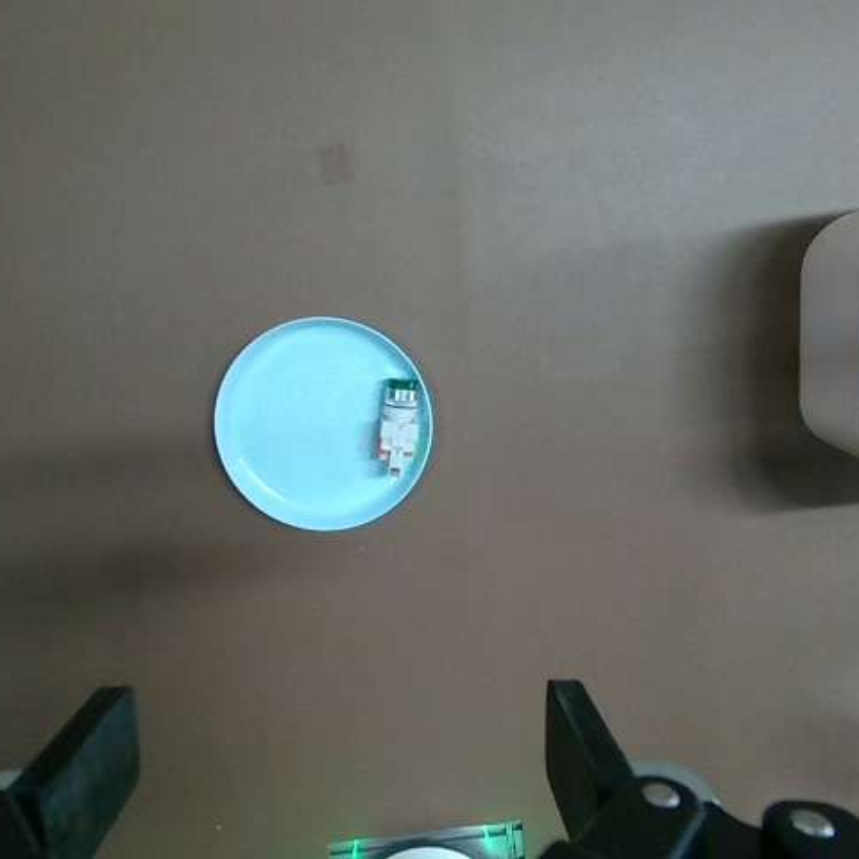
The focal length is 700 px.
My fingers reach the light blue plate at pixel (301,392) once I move 3 in left, 2 in up and 17 in forward.
